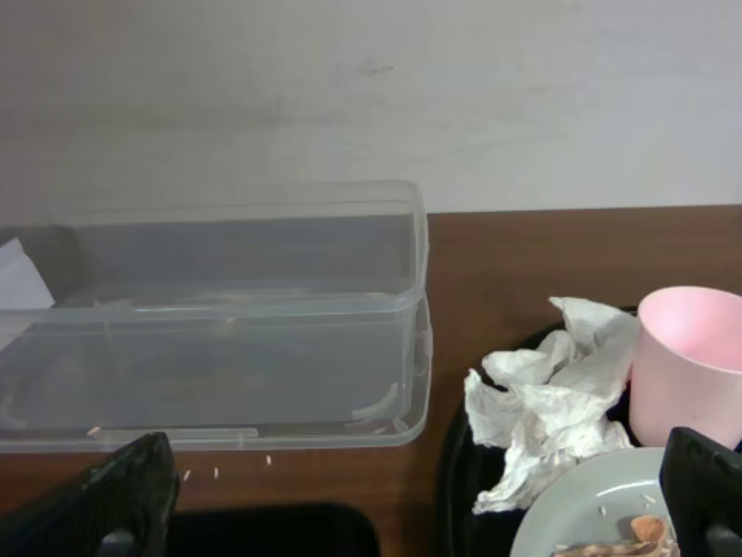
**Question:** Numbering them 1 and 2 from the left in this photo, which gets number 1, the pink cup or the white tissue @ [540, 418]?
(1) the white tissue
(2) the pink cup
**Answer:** 1

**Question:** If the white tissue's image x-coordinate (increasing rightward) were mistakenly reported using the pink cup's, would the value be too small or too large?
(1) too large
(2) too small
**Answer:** 1

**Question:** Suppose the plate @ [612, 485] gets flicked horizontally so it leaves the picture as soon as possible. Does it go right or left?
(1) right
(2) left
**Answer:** 1

